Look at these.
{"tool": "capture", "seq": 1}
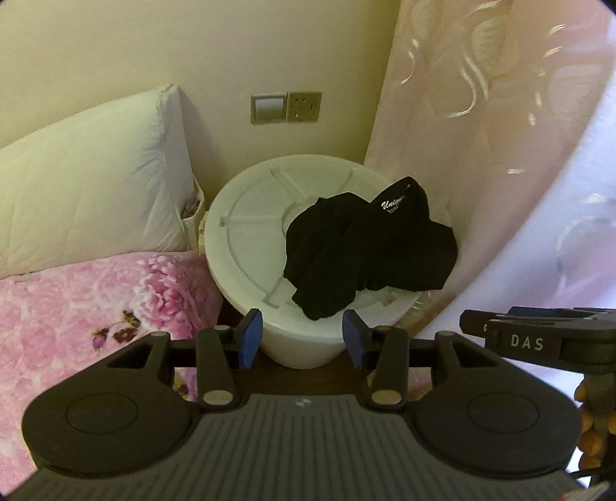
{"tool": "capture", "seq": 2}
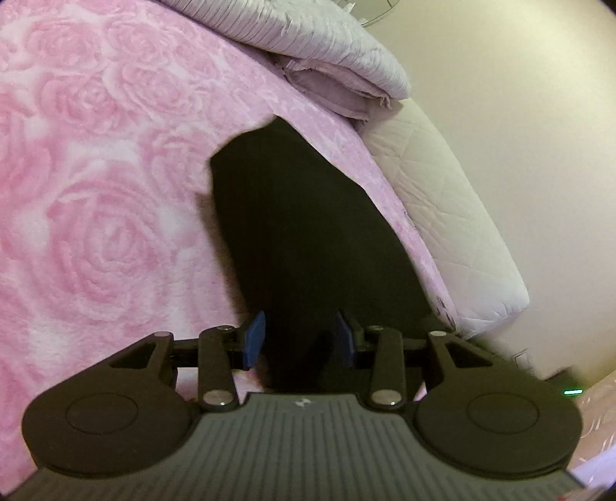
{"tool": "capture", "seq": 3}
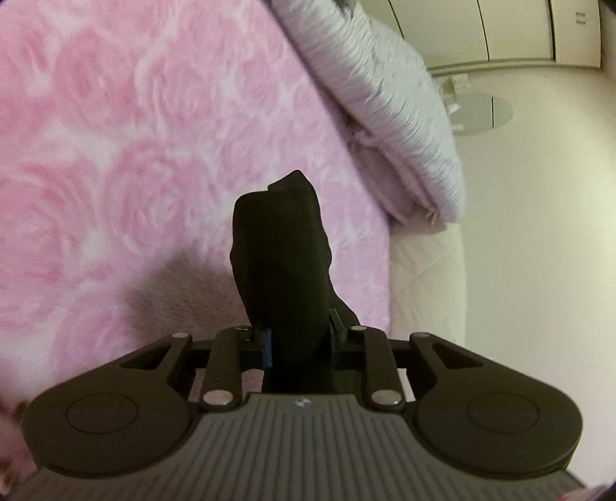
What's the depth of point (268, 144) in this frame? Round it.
15 inches
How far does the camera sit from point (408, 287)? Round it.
36 inches
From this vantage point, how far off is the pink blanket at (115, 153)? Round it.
7 inches
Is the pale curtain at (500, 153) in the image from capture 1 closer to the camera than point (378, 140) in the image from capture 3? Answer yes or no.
yes
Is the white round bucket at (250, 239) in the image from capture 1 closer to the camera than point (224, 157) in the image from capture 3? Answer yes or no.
no
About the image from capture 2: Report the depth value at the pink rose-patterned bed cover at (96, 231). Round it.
6 inches
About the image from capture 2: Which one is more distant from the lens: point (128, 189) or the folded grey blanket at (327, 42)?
the folded grey blanket at (327, 42)
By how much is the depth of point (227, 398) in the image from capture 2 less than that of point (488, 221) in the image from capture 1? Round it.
15 inches
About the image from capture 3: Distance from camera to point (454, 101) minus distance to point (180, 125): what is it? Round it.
52 inches
